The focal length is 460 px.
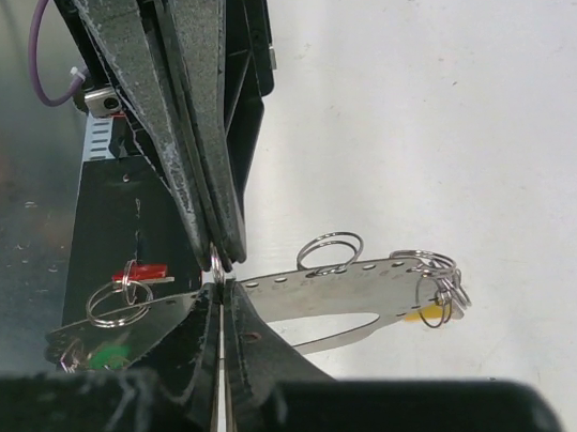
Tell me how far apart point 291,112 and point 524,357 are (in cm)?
30.8

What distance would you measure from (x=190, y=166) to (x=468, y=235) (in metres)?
0.35

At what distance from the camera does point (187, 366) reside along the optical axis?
7.8 centimetres

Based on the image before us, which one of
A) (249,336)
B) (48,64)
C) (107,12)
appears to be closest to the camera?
(249,336)

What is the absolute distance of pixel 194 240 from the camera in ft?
0.46

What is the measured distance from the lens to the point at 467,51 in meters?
0.54

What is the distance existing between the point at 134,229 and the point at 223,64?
0.32m

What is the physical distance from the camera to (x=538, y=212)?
0.45 meters

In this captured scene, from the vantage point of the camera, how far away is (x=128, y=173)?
1.503ft

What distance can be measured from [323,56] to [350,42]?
0.121 feet

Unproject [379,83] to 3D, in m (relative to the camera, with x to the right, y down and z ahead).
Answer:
(0.095, -0.141, 0.517)

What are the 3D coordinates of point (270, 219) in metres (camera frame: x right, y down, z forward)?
(-0.019, 0.004, 0.439)

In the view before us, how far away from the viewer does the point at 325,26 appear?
55.7 cm

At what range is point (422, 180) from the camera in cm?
46.3

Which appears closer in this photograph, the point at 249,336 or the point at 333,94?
the point at 249,336

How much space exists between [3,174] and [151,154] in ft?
1.30

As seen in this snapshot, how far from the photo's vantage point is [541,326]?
40.1 cm

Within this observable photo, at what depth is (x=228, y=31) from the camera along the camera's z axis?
0.17 meters

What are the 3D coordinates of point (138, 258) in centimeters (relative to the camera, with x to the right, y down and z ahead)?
(-14.1, 3.9, 41.7)

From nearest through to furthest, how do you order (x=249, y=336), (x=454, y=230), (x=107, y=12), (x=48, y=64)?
(x=249, y=336) < (x=107, y=12) < (x=454, y=230) < (x=48, y=64)

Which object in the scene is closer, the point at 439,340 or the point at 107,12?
the point at 107,12

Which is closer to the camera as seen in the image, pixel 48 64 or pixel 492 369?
pixel 492 369

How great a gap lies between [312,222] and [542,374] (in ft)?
0.72
